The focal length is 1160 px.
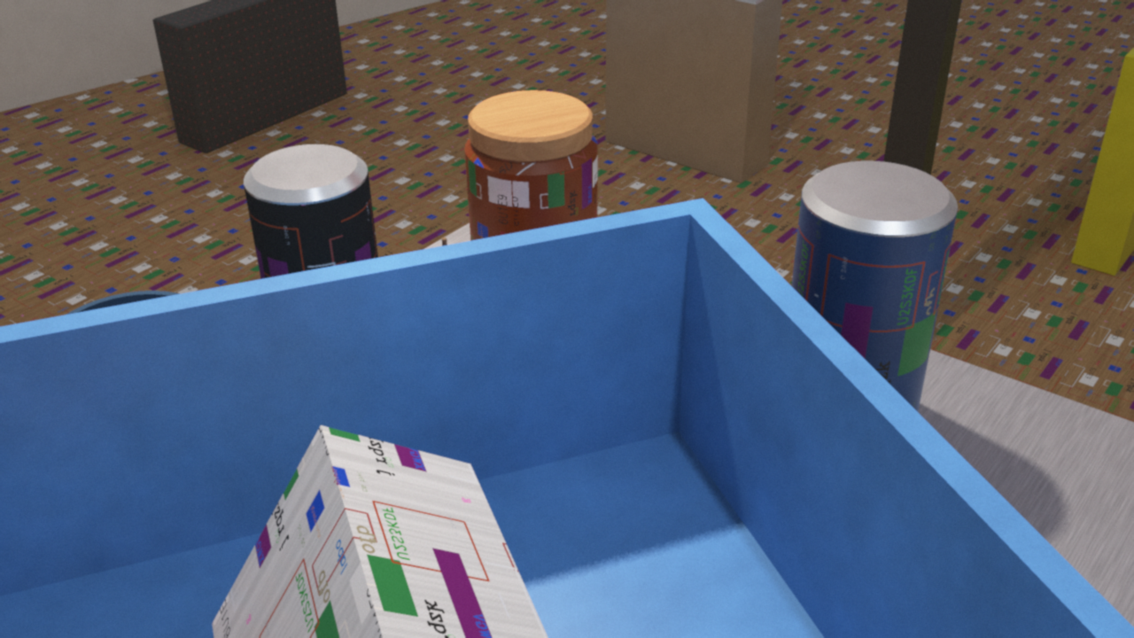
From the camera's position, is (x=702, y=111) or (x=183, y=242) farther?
(x=702, y=111)

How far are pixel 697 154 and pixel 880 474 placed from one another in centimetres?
248.3

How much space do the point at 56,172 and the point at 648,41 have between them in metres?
1.494

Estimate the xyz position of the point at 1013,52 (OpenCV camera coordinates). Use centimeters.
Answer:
(134.3, -80.0, 348.3)

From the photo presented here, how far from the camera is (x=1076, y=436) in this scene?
1.811ft

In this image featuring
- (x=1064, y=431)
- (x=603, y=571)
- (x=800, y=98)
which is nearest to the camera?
(x=603, y=571)

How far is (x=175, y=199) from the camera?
107.91 inches

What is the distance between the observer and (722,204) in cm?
268.9

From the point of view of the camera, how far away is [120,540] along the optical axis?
1.561 ft

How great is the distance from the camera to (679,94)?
9.085 feet

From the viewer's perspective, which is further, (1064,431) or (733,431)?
(1064,431)

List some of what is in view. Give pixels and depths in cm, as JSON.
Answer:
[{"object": "can", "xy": [877, 262], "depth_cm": 48.5}]

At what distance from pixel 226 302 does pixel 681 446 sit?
0.222 meters

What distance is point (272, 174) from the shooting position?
494 mm

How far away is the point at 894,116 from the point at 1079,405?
1.377m

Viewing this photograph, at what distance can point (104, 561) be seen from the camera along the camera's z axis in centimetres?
47.8

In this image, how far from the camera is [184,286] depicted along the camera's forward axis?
94.89 inches

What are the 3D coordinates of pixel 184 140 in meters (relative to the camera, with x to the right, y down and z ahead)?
(-0.983, -0.459, 2.981)
